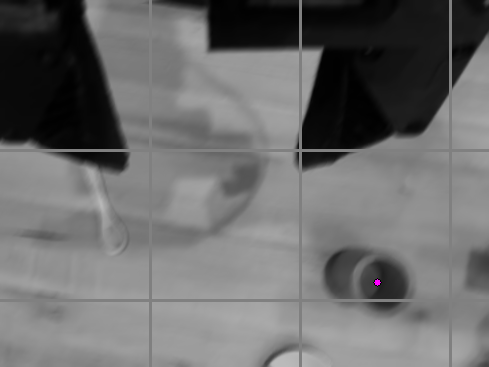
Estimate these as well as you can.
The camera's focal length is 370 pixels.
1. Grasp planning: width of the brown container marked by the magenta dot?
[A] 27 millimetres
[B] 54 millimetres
[B]
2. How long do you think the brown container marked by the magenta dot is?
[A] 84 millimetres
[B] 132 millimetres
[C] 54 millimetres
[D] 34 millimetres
[A]
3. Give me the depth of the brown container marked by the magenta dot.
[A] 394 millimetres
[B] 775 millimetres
[A]
